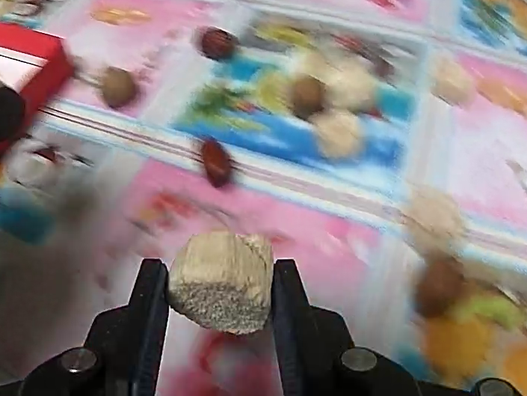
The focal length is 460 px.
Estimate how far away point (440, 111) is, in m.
0.24
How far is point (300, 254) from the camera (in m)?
0.19
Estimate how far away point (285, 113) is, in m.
0.25
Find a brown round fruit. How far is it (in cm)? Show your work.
Location: (217, 162)
Endpoints: (208, 138), (224, 185)
Size in pixels = √((224 - 208)² + (185 - 138)²) = 50 px
Physical size ≈ 2.4 cm
Depth = focal length · physical size / size in pixels = 460 · 2.4 / 50 = 22.1 cm
